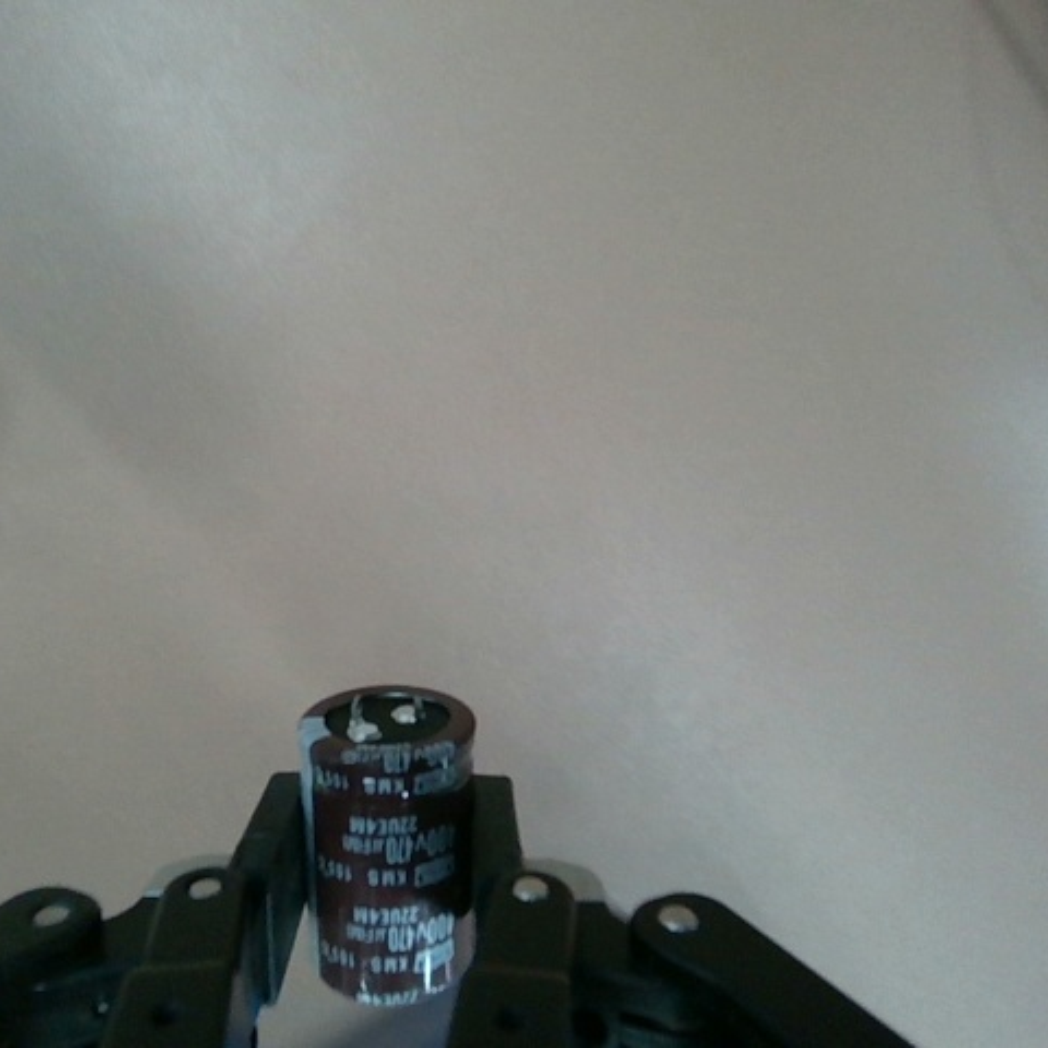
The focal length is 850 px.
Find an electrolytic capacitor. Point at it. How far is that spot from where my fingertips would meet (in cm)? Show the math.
Where the fingertips would meet: pixel (388, 853), depth: about 16.4 cm
Electrolytic capacitor: pixel (385, 798), depth: about 12.8 cm
Forward = object depth - fingertip depth = 12.8 - 16.4 = -3.6 cm
Right of the fingertips: about 0.2 cm
Down from the fingertips: about -2.2 cm
Straight-line distance = sqrt(forward^2 + right^2 + down^2) = sqrt((-3.6)^2 + 0.2^2 + (-2.2)^2) = 4.2 cm
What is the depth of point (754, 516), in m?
0.320
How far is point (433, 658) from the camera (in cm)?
31.9
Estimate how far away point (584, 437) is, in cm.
30.8
